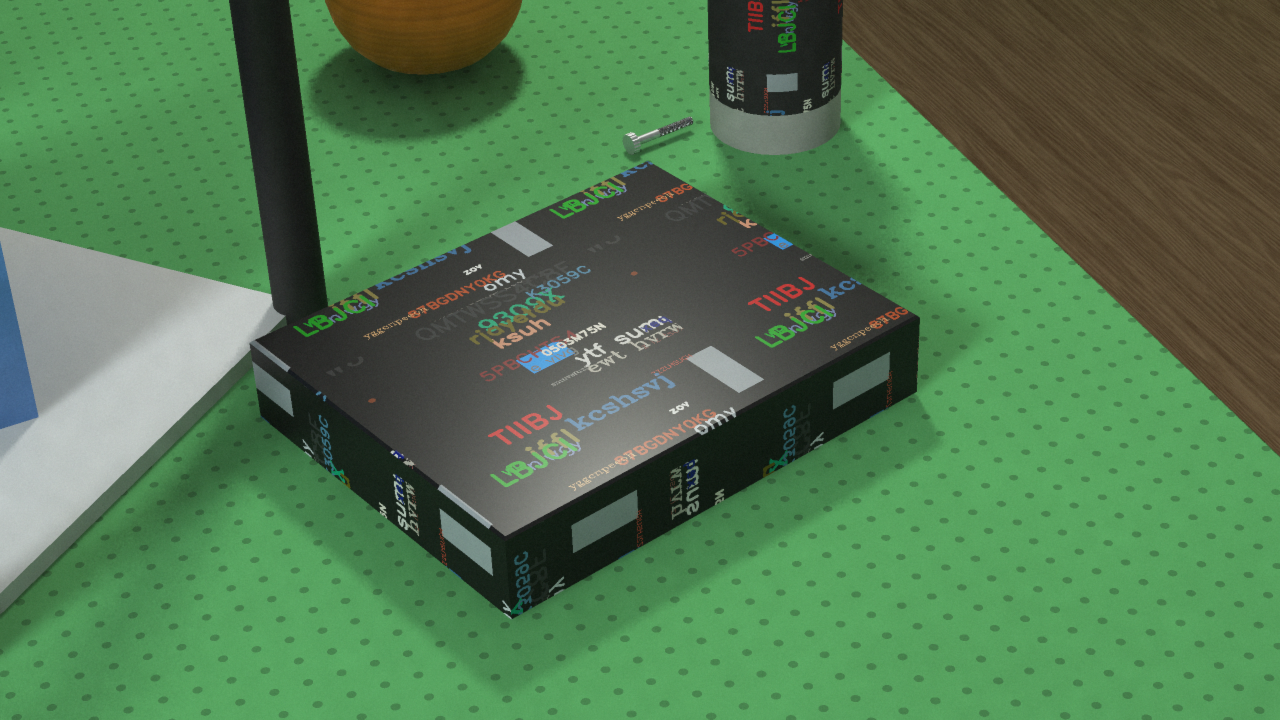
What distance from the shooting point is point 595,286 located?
697 millimetres

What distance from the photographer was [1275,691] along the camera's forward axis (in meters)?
0.589

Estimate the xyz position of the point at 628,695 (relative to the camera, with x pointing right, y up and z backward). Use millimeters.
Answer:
(-3, -83, -596)

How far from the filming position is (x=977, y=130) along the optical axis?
2.045 metres

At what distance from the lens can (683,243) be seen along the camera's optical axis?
2.342 feet

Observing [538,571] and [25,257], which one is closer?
[538,571]

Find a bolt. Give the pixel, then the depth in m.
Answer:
(636,141), 0.808 m

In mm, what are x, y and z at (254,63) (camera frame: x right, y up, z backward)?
(-109, 84, -678)

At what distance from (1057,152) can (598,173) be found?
126.6cm

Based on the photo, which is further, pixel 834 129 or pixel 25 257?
pixel 834 129

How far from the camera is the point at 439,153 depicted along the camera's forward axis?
817 millimetres

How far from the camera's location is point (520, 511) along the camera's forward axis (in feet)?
2.010

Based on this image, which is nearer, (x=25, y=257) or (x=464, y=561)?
(x=464, y=561)

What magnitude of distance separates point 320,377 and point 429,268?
0.060m

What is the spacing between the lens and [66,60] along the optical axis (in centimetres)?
88.1

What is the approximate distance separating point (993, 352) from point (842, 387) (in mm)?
64

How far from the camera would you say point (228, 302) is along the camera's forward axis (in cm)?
73.5

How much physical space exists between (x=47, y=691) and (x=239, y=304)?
166mm
